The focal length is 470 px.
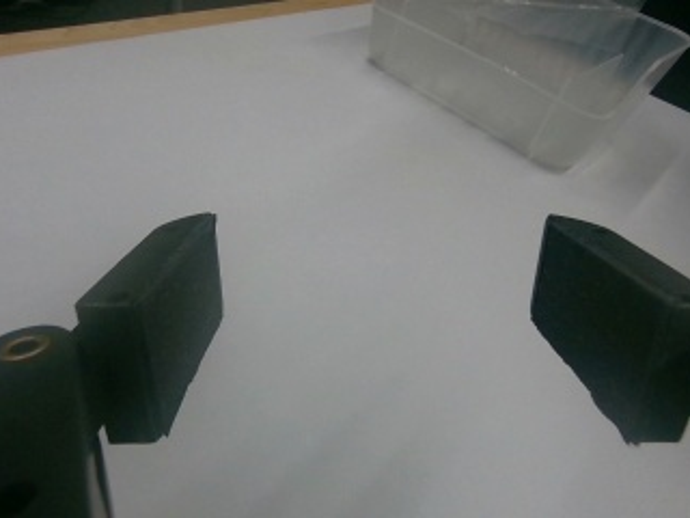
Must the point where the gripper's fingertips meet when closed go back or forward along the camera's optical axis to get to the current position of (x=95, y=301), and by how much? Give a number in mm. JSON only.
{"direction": "back", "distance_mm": 39}

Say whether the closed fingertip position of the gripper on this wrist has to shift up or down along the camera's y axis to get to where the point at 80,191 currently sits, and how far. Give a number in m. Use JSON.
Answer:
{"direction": "up", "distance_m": 0.032}

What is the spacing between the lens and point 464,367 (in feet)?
0.713

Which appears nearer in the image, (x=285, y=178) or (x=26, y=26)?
(x=285, y=178)

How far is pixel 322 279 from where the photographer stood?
0.239m

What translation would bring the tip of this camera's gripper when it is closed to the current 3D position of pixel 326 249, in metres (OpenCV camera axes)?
(-0.016, -0.001, 0.148)

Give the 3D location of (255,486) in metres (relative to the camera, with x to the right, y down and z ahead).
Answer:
(-0.031, 0.080, 0.164)

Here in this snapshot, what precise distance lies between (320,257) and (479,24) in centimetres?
34.0

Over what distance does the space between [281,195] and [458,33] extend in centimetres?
28.8

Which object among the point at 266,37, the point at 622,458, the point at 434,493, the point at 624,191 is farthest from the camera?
the point at 266,37

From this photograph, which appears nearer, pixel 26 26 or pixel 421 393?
pixel 421 393

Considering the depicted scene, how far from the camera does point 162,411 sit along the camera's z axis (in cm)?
7.6

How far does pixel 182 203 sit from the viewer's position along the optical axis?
0.843 feet

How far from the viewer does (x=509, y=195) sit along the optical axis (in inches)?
12.96

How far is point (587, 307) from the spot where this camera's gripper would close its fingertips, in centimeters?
4.7

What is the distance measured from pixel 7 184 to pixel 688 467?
354 mm

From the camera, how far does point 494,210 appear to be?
31.2cm

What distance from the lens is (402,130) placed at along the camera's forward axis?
36.2 centimetres

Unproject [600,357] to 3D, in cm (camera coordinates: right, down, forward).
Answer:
(4.7, 1.8, 8.5)

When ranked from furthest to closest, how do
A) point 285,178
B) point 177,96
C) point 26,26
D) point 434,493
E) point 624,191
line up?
point 26,26
point 624,191
point 177,96
point 285,178
point 434,493

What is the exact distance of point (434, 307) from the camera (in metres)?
0.240

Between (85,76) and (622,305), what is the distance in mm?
365

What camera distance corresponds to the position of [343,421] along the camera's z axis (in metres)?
0.187

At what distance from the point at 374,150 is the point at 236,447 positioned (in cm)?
22.8

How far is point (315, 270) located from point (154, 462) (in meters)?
0.115

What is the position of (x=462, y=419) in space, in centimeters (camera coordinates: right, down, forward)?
(5.0, 6.8, 19.8)

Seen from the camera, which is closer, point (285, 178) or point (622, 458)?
point (622, 458)
